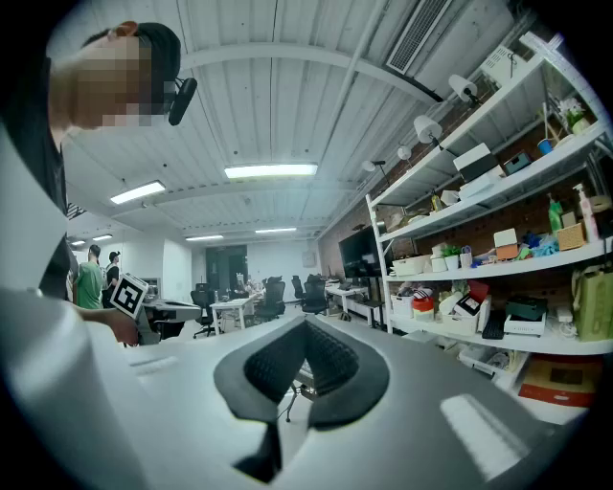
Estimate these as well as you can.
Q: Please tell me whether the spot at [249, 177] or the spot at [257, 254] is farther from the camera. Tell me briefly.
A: I think the spot at [257, 254].
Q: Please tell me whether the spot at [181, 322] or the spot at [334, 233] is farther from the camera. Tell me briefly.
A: I think the spot at [334, 233].
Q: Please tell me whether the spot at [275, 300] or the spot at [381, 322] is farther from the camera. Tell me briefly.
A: I think the spot at [275, 300].
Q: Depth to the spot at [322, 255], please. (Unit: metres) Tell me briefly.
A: It's roughly 5.39 m from the lens.
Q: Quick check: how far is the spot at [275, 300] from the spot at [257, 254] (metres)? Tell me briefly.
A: Just about 2.52 m.
